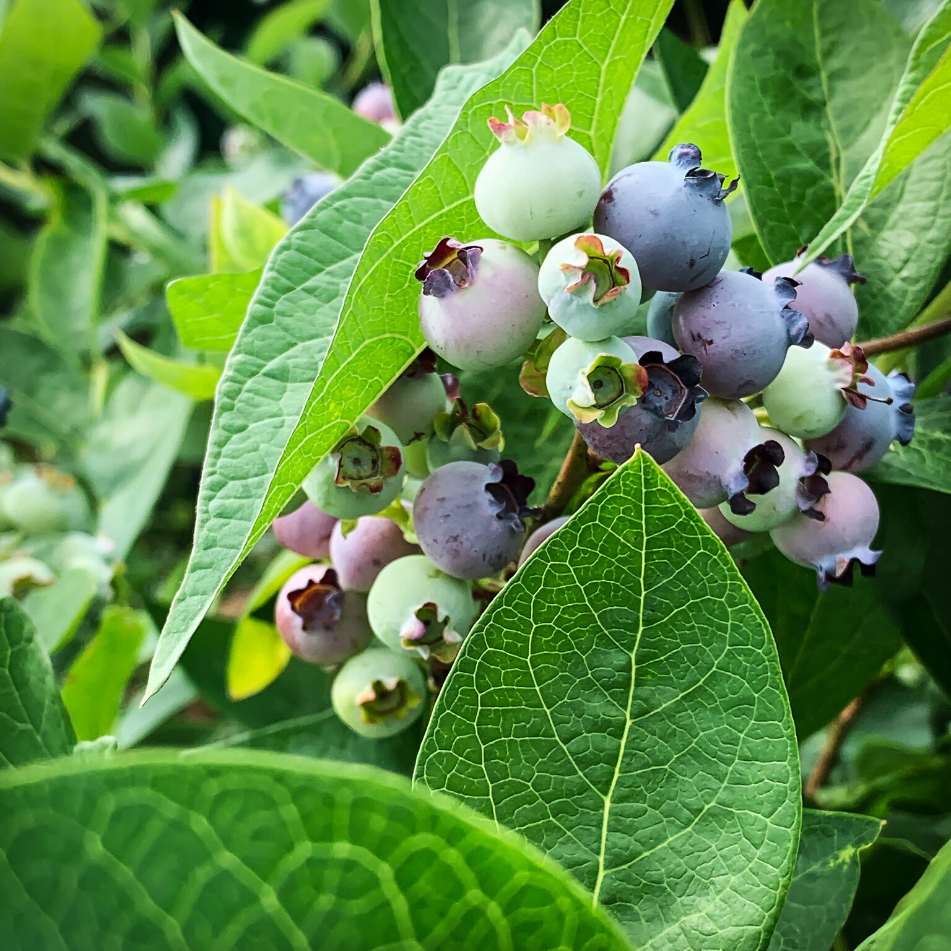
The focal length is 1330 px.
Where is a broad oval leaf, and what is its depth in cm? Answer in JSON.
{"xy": [283, 106], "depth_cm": 20.0}
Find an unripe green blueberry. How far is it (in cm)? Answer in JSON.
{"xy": [537, 178], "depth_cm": 13.0}
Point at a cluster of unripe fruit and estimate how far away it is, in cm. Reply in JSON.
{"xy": [623, 391], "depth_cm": 12.9}
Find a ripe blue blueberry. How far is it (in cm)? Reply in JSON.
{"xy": [668, 220], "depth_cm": 13.1}
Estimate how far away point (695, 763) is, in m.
0.12
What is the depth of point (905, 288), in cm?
17.6
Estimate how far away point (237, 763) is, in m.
0.10
